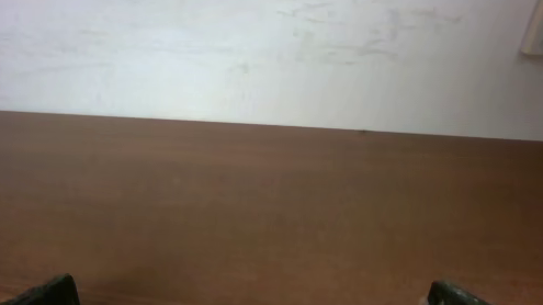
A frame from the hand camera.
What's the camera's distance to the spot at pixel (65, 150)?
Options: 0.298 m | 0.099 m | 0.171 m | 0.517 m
0.517 m
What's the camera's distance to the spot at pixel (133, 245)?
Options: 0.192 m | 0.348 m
0.348 m
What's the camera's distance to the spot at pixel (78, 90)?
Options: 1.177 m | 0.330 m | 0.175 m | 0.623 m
0.623 m
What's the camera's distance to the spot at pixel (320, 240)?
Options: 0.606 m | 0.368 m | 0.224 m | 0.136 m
0.368 m
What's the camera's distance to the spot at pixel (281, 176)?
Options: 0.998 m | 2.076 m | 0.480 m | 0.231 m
0.480 m
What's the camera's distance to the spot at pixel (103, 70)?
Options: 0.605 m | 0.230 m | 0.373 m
0.605 m
